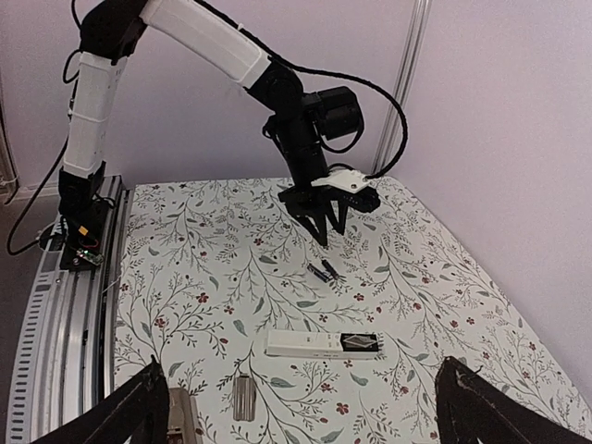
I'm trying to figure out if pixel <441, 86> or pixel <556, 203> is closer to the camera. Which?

pixel <556, 203>

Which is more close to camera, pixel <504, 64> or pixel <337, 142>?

pixel <504, 64>

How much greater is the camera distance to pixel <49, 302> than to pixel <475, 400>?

12.1 inches

